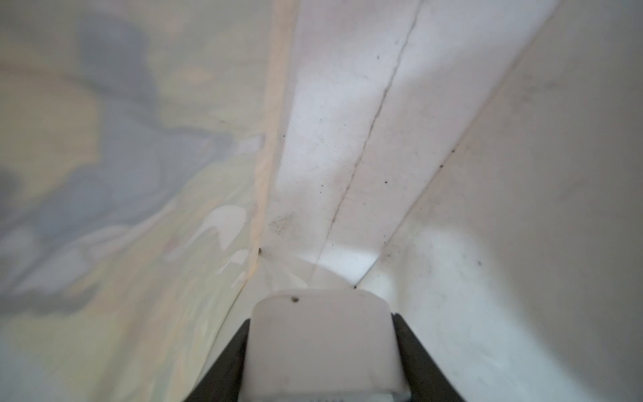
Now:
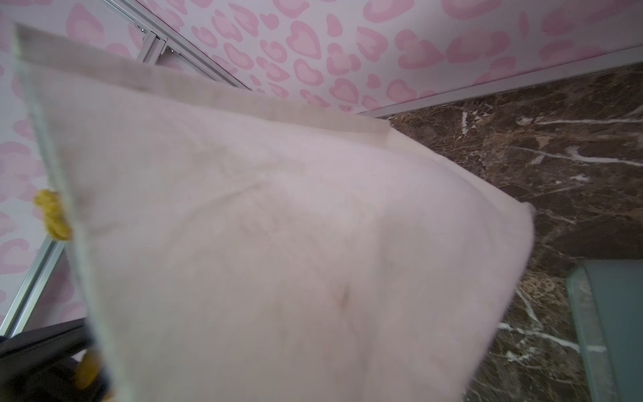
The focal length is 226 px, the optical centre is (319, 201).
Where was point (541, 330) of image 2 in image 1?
out of view
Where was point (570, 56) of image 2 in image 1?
out of view
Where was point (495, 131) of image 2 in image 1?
out of view
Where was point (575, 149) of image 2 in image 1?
out of view
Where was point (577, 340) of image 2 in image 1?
out of view
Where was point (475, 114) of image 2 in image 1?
out of view
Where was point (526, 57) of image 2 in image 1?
out of view
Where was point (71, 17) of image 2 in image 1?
out of view
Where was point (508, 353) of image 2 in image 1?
out of view
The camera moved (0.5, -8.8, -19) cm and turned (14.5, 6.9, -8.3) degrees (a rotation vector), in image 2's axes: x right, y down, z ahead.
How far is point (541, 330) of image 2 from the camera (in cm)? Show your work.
In image 1: out of view, so can't triangulate
Depth ≈ 22.6 cm
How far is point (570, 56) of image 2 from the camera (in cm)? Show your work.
In image 1: out of view, so can't triangulate
Depth ≈ 28.9 cm
